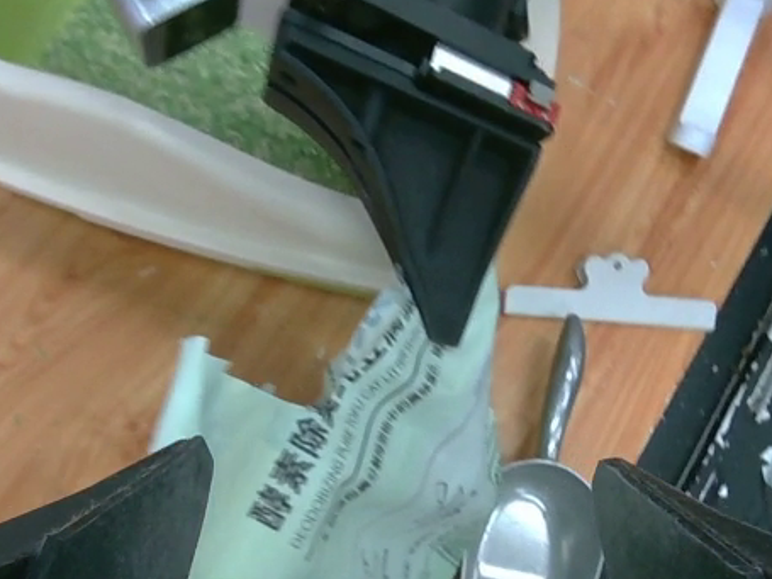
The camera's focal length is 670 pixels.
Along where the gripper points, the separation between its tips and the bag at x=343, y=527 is 3 cm.
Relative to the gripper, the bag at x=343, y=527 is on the left.
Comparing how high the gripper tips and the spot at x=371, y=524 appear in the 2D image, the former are higher.
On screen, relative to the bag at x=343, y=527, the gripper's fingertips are higher.
